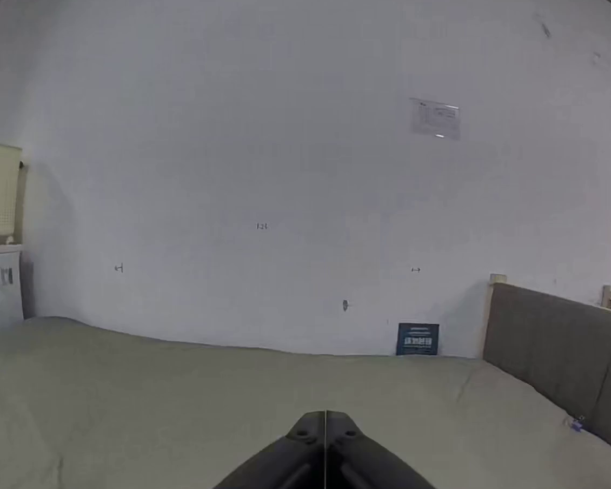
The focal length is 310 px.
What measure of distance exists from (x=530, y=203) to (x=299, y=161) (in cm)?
104.9

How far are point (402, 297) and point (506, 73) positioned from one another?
3.997 ft

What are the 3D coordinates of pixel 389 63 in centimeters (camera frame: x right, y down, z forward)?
(34.7, -80.6, 117.7)

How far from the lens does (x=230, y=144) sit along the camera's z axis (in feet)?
3.941

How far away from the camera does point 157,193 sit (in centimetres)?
121.1

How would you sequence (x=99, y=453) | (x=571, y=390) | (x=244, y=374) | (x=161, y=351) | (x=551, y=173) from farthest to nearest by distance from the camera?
(x=551, y=173) → (x=161, y=351) → (x=244, y=374) → (x=571, y=390) → (x=99, y=453)

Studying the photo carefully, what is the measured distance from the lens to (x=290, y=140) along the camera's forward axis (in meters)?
1.193

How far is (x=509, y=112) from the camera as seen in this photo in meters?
1.152

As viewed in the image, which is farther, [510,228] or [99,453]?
[510,228]

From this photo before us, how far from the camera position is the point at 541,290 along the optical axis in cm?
114.2

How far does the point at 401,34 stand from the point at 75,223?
1749 millimetres

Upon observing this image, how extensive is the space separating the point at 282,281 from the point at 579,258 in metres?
1.465

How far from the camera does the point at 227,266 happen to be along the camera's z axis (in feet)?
3.920

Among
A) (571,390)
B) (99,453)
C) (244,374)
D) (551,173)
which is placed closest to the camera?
(99,453)

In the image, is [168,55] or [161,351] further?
[168,55]

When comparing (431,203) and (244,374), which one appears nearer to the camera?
(244,374)

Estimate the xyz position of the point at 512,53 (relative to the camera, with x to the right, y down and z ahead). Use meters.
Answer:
(1.019, -1.017, 1.144)

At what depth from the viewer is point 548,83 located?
113.3cm

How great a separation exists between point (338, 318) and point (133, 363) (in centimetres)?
77.3

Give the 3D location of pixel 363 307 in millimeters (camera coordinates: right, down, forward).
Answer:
(226, 246, 1175)

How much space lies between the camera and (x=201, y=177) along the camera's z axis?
1.205 meters

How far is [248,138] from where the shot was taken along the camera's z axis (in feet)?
3.934

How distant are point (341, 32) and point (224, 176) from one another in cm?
83.1
